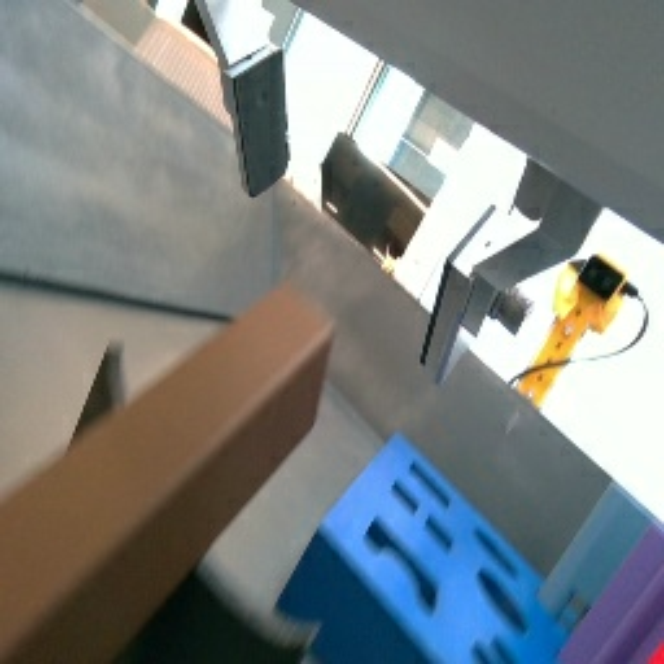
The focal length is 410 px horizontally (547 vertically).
(1) Based on this photo, what's the distance between point <289, 478> and point <154, 105> in centimeters? Roughly is fine.
Solution: 34 centimetres.
(2) What's nearer the camera in this picture, point <154, 105> or point <442, 545>?
Solution: Point <442, 545>.
(3) Please report the distance between the lens and point <356, 411>. Report lengths in centimeters. Roughly is fine.
Solution: 57 centimetres.
(4) Camera distance of point <289, 478> in centimeters? Roughly is fine.
Solution: 34 centimetres.
